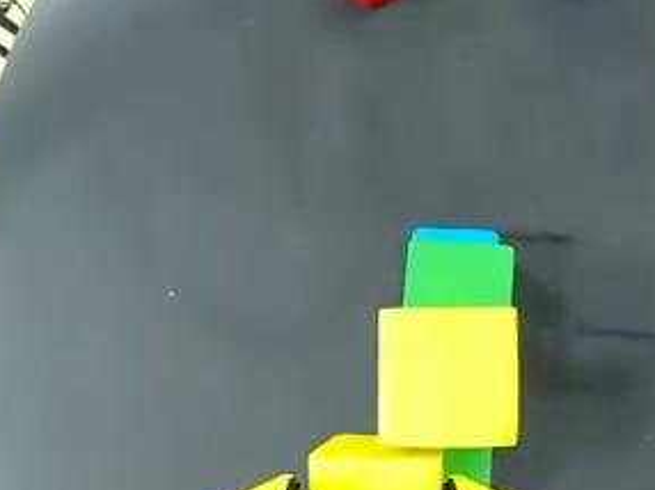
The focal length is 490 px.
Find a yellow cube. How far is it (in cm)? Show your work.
Location: (447, 358)
Endpoints: (448, 307), (448, 447)
Apparent size = 447 - 307 = 140 px
Actual size ≈ 3.0 cm
Depth = focal length * actual size / apparent size = 490 * 3.0 / 140 = 10.5 cm
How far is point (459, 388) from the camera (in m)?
0.101
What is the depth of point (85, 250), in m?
0.222
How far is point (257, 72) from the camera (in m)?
0.218
